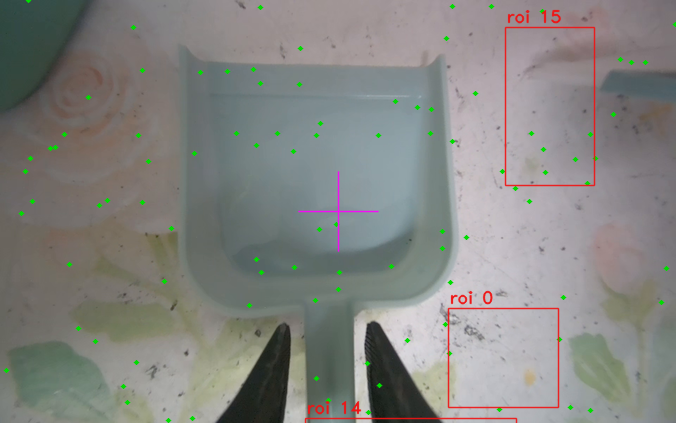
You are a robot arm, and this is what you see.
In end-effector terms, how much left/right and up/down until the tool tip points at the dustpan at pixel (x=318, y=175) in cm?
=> You'd go 0.5 cm to the left and 4.4 cm up.
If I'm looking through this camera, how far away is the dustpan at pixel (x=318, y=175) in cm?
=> Roughly 12.4 cm from the viewpoint.
